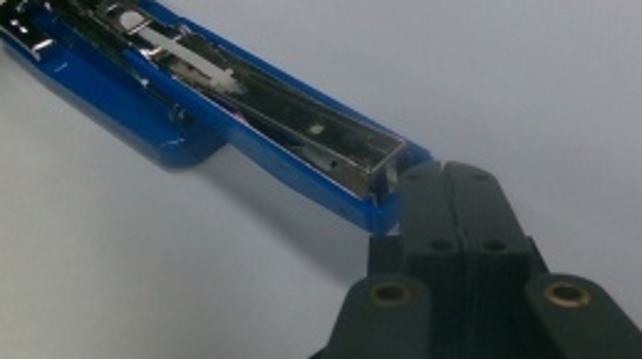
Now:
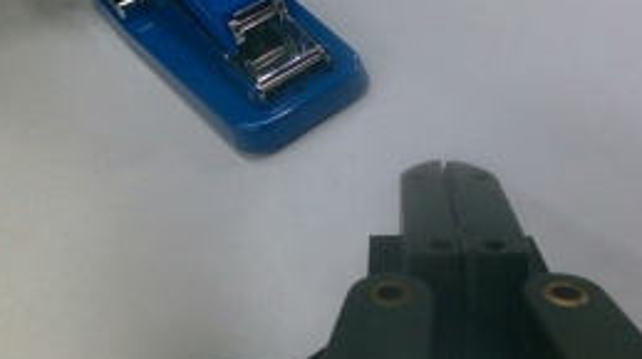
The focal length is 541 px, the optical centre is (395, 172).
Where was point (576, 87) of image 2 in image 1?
[454, 87]
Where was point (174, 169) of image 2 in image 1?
[103, 190]
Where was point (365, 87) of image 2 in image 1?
hidden
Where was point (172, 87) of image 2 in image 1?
[94, 118]
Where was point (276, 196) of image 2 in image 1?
[200, 203]
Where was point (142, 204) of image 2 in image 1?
[74, 223]
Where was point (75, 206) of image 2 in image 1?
[9, 232]
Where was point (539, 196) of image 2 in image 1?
hidden
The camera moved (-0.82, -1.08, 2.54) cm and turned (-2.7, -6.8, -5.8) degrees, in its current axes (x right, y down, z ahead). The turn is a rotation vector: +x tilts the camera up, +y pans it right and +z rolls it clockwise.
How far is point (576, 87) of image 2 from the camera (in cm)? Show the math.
In image 1: (454, 87)
Lens distortion: small
Corrected for the turn = (454, 87) rotated by (2.7, 6.8, 5.8) degrees = (531, 68)
Parallax in x = 531 − 576 = -45 px
Pixels from centre = 531 − 395 = 136 px
Depth = (focal length × move right − pixels from centre × move ahead) / parallax = (541 × (-0.82) − 136 × 2.54) / (-45) = (-443.62 − 345.44) / (-45) = -789.06 / (-45) = 17.5 cm
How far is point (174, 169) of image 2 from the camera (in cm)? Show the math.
In image 1: (103, 190)
Lens distortion: small
Corrected for the turn = (103, 190) rotated by (2.7, 6.8, 5.8) degrees = (182, 139)
Parallax in y = 139 − 169 = -30 px
Pixels from centre = 139 − 172 = -33 px
Depth = (focal length × move down − pixels from centre × move ahead) / parallax = (541 × (-1.08) − (-33) × 2.54) / (-30) = (-584.28 − (-83.82)) / (-30) = -500.46 / (-30) = 16.7 cm
